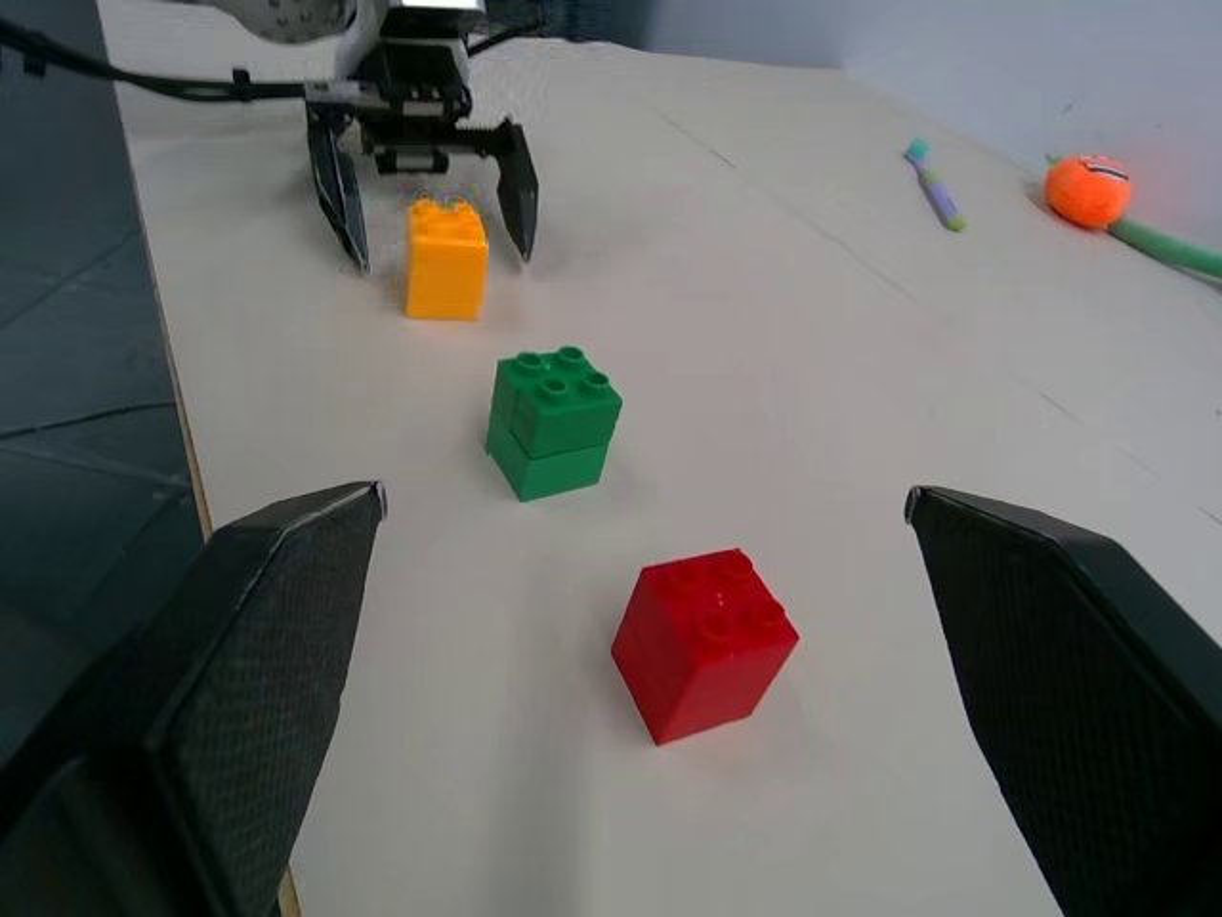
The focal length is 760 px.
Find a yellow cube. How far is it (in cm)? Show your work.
Location: (447, 239)
Edge pixels: (445, 317), (448, 202)
Apparent span = sqrt((448 - 445)^2 + (317 - 202)^2) = 115 px
Physical span: about 4.6 cm
Depth = focal length * physical span / apparent span = 760 * 4.6 / 115 = 30.4 cm
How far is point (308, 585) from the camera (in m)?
0.08
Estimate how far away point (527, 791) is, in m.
0.18
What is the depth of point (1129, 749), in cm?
6.1
